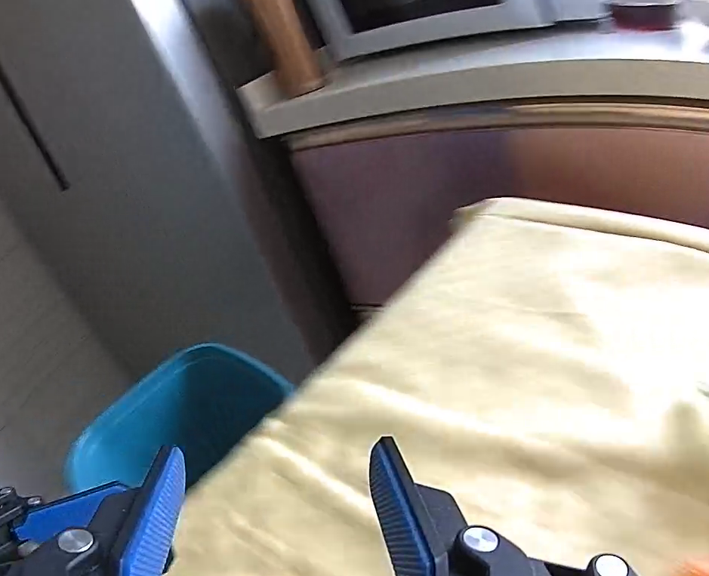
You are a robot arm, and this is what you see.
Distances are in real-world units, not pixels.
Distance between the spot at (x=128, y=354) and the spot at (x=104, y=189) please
approximately 68.4 cm
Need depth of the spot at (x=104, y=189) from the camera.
approximately 77.4 cm
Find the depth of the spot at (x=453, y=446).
approximately 20.5 cm
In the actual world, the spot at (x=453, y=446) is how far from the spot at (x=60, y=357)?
approximately 142.9 cm
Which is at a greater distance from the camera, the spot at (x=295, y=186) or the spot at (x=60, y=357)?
the spot at (x=60, y=357)
